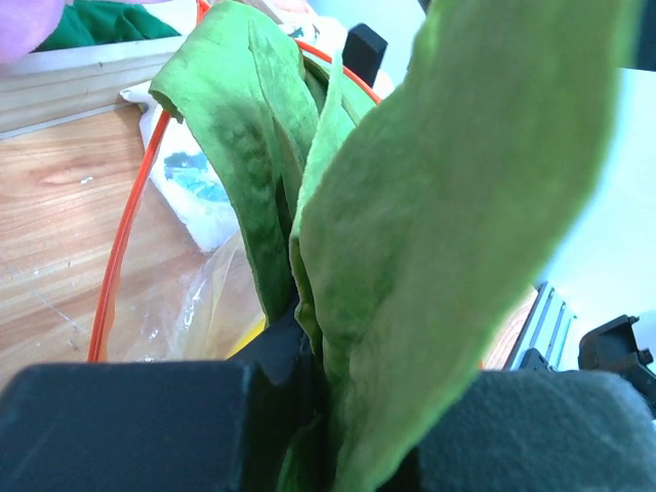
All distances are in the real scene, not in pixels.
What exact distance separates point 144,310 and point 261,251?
0.19 meters

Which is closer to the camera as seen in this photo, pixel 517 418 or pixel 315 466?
pixel 517 418

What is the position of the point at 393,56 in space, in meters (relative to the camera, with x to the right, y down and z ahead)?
(0.107, -0.351, 0.725)

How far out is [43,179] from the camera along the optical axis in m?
0.27

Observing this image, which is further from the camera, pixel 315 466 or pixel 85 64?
pixel 85 64

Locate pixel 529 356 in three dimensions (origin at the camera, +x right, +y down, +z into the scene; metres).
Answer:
(0.252, 0.137, 0.513)

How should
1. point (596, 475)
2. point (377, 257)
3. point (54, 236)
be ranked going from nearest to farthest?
point (596, 475)
point (377, 257)
point (54, 236)

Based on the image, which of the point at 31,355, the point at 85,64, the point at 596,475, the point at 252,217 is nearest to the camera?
the point at 596,475

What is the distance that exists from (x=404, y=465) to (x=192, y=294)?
0.28 meters

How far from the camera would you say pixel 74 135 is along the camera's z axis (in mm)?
298

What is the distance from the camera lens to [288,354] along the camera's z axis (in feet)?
0.28

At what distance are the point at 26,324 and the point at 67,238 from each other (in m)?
0.06

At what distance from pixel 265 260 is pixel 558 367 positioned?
57.9cm

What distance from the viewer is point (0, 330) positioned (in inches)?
8.32

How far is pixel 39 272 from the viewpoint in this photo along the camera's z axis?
237 mm

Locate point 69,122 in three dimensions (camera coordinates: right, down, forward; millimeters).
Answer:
(-201, -97, 300)

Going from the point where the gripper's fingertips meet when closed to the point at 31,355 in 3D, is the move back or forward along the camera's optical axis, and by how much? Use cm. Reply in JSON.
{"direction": "forward", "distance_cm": 6.4}

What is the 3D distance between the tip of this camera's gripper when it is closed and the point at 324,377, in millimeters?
71

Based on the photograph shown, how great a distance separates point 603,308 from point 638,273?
0.260 ft

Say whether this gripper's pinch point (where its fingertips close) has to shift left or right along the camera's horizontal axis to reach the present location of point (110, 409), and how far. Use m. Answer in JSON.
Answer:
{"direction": "left", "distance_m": 0.017}

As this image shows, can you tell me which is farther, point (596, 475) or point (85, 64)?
point (85, 64)

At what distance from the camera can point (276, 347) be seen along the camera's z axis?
0.09 m

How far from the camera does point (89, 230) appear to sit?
268mm

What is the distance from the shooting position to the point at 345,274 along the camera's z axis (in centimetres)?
7.1

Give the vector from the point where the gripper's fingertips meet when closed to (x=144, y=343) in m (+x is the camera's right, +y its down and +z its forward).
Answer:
(-0.119, 0.041, 0.101)

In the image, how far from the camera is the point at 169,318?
10.59 inches

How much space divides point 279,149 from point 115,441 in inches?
3.72
